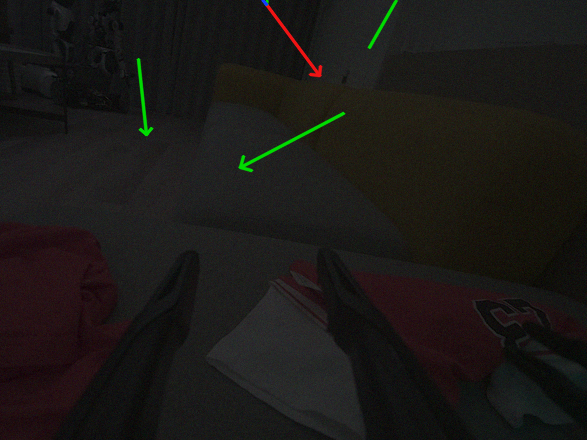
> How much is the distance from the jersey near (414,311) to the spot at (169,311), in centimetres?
27.9
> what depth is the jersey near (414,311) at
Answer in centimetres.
30.0
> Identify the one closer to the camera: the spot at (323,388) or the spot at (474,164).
spot at (323,388)
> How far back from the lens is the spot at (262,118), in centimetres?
209.2
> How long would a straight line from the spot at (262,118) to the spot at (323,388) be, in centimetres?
204.8
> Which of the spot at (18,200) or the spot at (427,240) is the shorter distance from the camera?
spot at (427,240)
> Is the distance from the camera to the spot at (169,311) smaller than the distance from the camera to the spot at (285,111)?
yep
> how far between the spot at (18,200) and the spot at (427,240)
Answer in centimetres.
136.5
